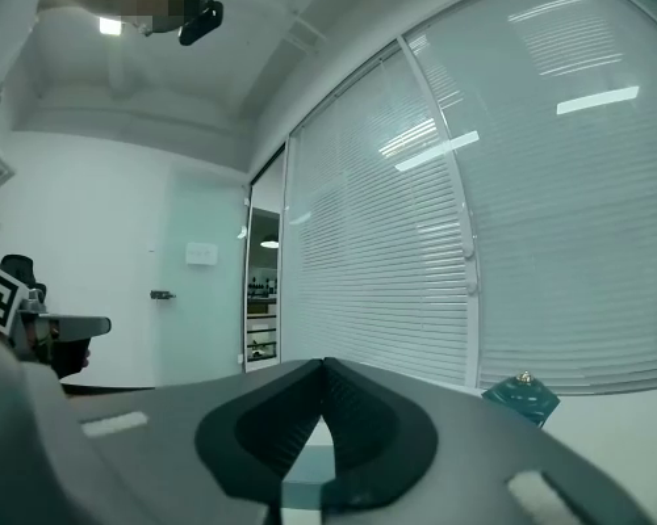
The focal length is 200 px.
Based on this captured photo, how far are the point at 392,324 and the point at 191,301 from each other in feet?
5.76

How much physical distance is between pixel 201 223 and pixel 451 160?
2012mm

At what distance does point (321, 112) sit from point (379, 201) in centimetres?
94.0

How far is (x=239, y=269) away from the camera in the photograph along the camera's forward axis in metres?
1.93

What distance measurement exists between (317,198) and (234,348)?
166.6 cm

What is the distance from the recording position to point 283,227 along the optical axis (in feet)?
4.42

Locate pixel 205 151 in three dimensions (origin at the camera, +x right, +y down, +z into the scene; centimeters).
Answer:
(-133.0, -120.8, 177.2)

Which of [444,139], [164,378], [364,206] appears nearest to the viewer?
[444,139]

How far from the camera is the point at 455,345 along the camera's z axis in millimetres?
507

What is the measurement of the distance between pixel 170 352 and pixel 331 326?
5.267 ft

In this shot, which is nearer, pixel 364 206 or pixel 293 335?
pixel 364 206

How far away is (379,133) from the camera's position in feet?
2.62

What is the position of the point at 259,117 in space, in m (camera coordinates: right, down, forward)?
(-0.885, -1.885, 2.143)

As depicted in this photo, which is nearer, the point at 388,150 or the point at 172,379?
the point at 388,150

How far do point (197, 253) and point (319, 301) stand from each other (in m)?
1.40

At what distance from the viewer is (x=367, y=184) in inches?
32.98

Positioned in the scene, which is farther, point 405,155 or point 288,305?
point 288,305

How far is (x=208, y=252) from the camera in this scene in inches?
68.33

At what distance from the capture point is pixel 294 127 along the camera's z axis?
1360 mm

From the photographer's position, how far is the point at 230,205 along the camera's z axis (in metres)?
1.92

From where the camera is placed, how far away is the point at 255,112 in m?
2.07

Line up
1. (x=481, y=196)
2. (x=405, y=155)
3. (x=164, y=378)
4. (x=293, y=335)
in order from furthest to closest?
(x=164, y=378)
(x=293, y=335)
(x=405, y=155)
(x=481, y=196)

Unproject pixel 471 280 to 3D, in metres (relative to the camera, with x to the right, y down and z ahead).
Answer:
(0.394, 0.050, 0.482)
